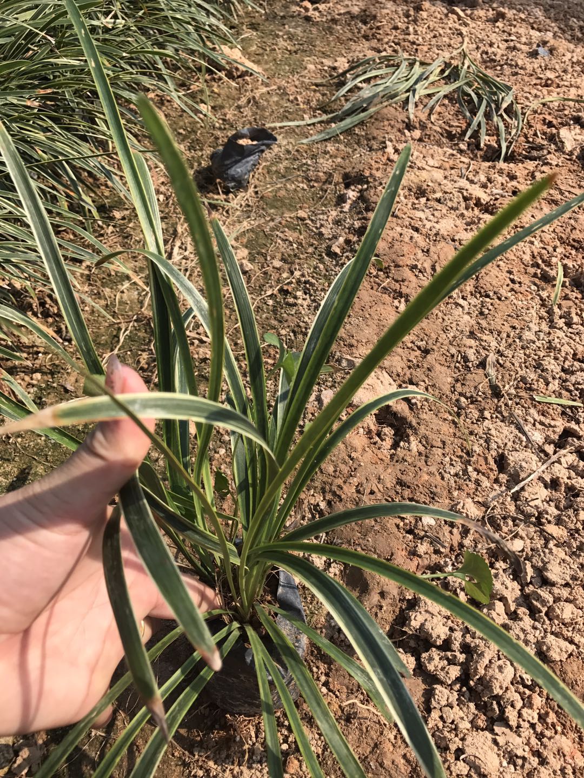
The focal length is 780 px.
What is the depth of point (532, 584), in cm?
58.6
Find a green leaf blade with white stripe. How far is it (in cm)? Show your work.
Pixel: (336, 311)
Edges: (276, 454), (409, 148)
Size in the image = sqrt((409 - 276)^2 + (454 - 148)^2) = 334 px
Physical size: about 17.4 cm
Distance = focal length * physical size / size in the image = 780 * 17.4 / 334 = 40.6 cm
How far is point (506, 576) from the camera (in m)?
0.588
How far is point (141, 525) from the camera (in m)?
0.334
